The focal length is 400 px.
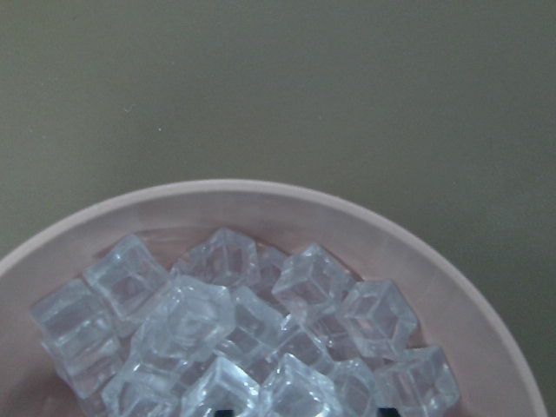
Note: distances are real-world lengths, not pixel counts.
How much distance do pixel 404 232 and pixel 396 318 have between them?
2.51 inches

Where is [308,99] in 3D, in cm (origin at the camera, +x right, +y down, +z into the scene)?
(1.6, -6.0, 21.8)

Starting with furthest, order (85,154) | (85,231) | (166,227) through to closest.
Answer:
(85,154) > (166,227) > (85,231)

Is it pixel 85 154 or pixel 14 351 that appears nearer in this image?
pixel 14 351

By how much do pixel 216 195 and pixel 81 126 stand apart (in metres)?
0.114

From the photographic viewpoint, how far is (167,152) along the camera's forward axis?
213 mm

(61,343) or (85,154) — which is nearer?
(61,343)

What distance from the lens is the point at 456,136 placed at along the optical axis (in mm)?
222

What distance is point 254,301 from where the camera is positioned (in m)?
0.162

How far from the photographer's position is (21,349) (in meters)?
0.145

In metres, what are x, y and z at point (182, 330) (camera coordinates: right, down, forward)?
(-0.036, 0.046, 0.153)

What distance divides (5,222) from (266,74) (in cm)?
15.6

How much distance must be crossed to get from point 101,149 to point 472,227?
20.3 centimetres

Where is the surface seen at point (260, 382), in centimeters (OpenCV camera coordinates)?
(-0.7, 6.8, 16.0)

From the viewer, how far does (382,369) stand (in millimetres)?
162

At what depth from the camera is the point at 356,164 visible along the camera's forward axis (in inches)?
8.60

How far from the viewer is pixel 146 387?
15.4 centimetres

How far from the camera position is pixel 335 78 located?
21.9cm

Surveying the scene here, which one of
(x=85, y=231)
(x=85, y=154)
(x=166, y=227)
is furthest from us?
(x=85, y=154)

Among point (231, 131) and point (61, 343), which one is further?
point (231, 131)

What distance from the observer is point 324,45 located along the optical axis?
0.219m

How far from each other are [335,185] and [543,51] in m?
0.140
